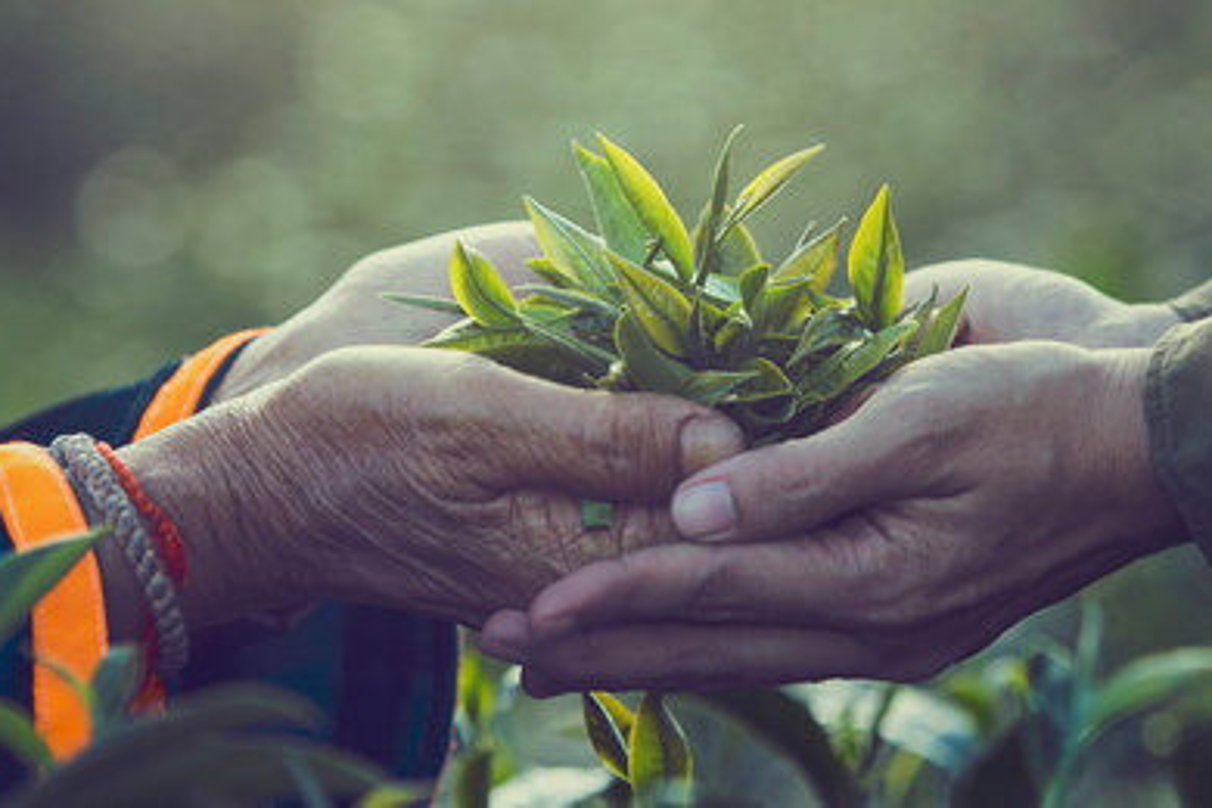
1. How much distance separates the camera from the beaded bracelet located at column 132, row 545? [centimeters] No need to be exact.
about 72 cm
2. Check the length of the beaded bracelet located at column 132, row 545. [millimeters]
about 70 mm
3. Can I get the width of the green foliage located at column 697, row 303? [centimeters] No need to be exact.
about 16 cm
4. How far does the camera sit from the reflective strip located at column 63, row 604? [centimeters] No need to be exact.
about 68 cm
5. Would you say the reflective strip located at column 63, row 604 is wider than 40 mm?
no
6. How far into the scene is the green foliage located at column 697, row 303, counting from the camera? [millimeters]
about 733 mm
